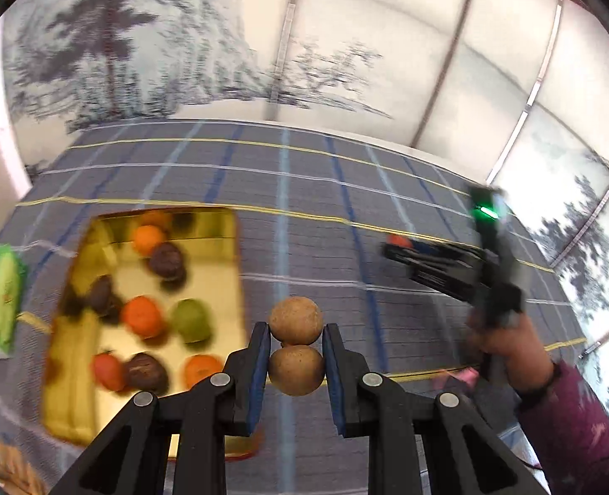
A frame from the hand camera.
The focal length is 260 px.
viewer distance to point [117, 180]:
343 millimeters
camera proximity point [259, 46] vs point [292, 333]:
point [292, 333]
foreground pick, point [368, 430] vs point [115, 176]:
point [368, 430]
point [465, 218] distance from viewpoint:
483 millimeters
estimated depth of point [445, 236]:
412 millimeters
point-to-point distance point [368, 430]–point [115, 176]:
487 millimeters
